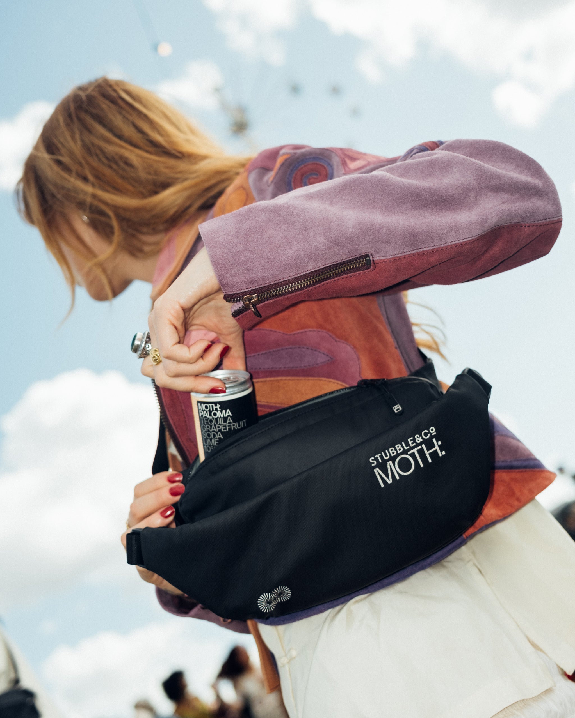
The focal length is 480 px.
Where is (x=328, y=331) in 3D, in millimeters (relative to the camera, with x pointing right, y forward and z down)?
(89, 1025, -58)

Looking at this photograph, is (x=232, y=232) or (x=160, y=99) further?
(x=160, y=99)

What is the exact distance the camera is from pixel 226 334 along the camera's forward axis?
37.4 inches

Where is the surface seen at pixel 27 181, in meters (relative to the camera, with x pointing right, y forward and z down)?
(-0.77, 1.42, -0.53)

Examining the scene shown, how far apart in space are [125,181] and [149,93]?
330mm

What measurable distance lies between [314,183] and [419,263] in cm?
33

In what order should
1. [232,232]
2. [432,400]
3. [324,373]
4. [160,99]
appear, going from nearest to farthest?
[232,232] → [432,400] → [324,373] → [160,99]

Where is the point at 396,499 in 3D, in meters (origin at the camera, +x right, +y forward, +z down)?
(0.17, 0.72, 0.21)

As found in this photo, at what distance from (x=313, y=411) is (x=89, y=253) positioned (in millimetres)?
973

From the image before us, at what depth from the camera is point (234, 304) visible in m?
0.78

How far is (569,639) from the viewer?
84cm

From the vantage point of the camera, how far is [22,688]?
1568 millimetres

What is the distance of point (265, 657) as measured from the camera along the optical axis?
3.24 feet

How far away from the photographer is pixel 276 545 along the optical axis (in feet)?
2.34

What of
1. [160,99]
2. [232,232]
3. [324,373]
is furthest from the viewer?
[160,99]

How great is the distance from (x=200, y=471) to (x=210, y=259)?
13.5 inches

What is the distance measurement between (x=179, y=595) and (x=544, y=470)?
2.80 feet

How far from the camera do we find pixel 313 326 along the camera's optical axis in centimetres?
103

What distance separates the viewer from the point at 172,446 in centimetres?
138

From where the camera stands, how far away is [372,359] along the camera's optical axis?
39.6 inches

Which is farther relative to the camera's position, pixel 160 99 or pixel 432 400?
pixel 160 99

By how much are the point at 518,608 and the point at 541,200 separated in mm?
713

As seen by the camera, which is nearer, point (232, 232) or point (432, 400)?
point (232, 232)
